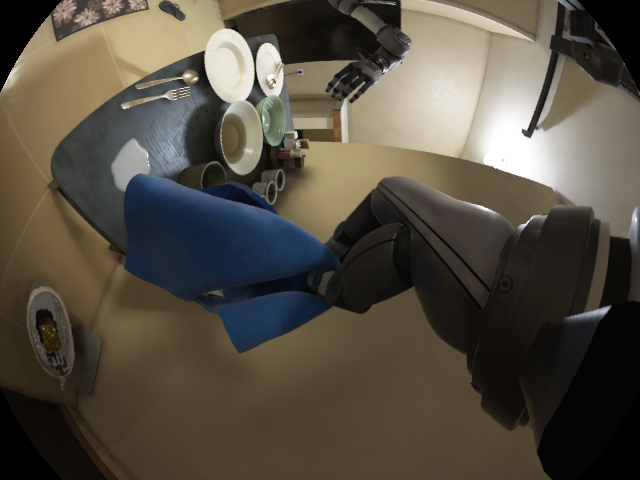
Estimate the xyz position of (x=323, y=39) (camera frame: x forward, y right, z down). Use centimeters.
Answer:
(108.1, 2.6, -149.3)

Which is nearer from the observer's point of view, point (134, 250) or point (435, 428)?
point (134, 250)

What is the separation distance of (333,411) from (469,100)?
304.1 centimetres

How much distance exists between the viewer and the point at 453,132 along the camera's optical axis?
214.8cm

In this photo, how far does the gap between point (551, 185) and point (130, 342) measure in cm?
245.6

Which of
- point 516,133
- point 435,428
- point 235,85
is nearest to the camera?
point 435,428

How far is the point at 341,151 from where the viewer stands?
3.312 ft

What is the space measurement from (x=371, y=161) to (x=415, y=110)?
1912 mm

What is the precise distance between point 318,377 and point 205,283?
0.482m

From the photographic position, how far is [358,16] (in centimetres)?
33.9

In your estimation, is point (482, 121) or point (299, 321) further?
point (482, 121)

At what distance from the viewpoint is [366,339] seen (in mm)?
523

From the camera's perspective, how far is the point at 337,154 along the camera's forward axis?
0.997 meters

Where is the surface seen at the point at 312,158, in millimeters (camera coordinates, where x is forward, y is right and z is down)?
(996, -37, -402)

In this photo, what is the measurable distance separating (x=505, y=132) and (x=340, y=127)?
66.78 inches

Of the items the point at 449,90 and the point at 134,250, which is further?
the point at 449,90

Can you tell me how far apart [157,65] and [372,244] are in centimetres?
152.5

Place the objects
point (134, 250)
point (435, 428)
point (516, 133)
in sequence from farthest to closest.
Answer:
point (516, 133) > point (435, 428) > point (134, 250)

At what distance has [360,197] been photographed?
0.814 m

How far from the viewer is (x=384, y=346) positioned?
1.658ft

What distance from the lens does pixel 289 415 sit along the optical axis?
0.419 m

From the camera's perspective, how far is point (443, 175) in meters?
0.856

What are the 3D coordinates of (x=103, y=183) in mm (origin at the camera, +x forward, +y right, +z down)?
(224, -380, -99)
